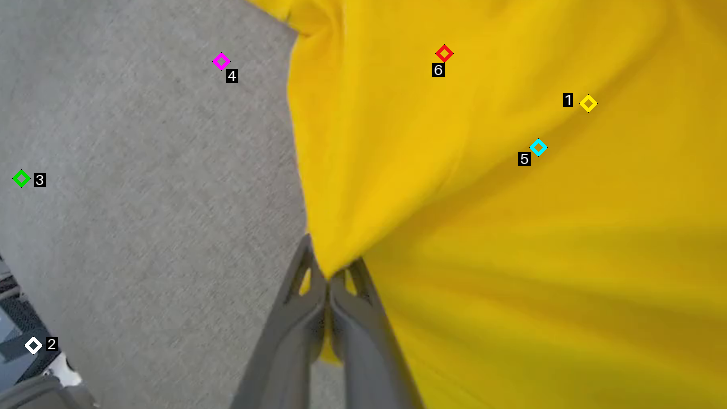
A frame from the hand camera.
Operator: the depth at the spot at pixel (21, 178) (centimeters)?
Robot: 17.4
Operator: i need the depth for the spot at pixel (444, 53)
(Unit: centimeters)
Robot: 12.0
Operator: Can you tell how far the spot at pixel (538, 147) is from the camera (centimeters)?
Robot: 12.1
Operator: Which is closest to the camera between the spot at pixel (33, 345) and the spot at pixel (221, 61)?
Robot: spot at pixel (221, 61)
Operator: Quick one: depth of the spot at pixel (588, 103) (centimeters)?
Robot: 11.8
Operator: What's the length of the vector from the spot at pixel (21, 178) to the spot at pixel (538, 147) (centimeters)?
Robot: 22.4
